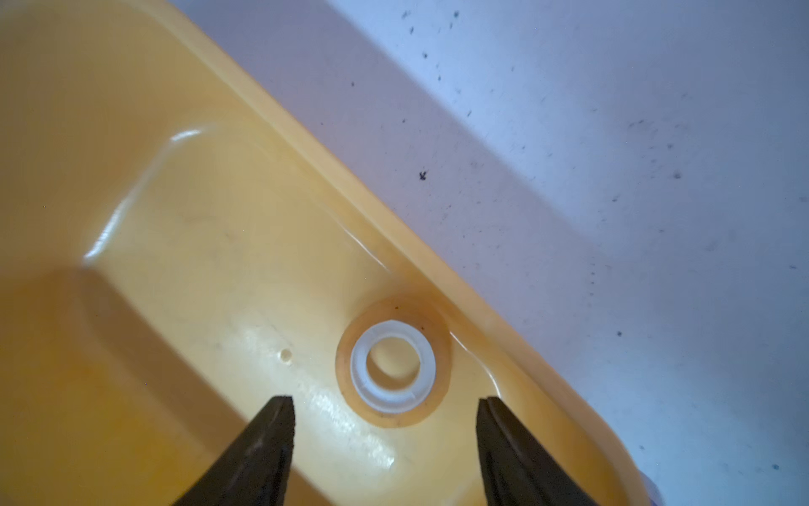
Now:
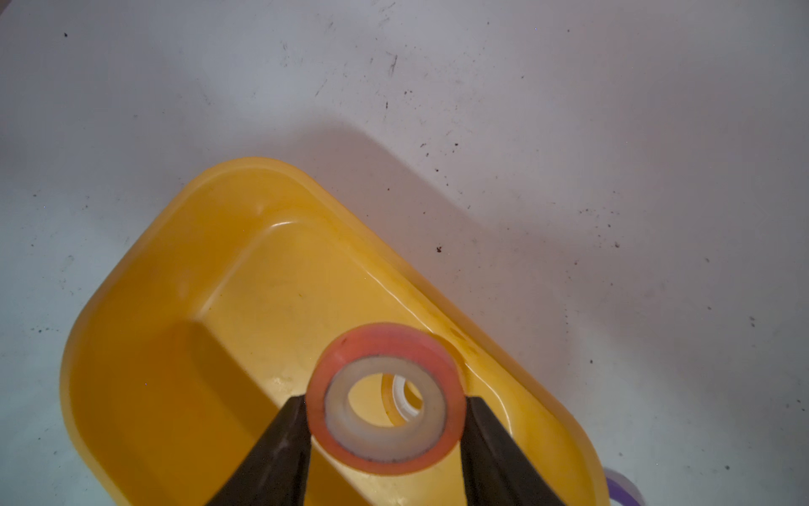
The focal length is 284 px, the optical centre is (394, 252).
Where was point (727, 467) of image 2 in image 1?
out of view
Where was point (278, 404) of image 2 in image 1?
[205, 376]
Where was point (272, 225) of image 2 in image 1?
[182, 133]
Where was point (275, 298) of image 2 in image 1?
[194, 239]
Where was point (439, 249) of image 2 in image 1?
[423, 176]
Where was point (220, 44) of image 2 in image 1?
out of view
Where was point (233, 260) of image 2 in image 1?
[131, 184]
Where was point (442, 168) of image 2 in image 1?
[432, 52]
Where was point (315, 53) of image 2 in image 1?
out of view
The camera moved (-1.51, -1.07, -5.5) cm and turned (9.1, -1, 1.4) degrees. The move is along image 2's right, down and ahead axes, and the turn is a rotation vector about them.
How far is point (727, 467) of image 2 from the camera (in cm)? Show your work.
Same point in image 1: out of view, so can't triangulate
Depth by eye ≈ 17.4 cm
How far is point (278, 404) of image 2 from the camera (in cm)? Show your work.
Same point in image 1: (205, 376)
Lens distortion: small, but non-square pixels can throw off triangulation
Depth by eye ≈ 19.1 cm
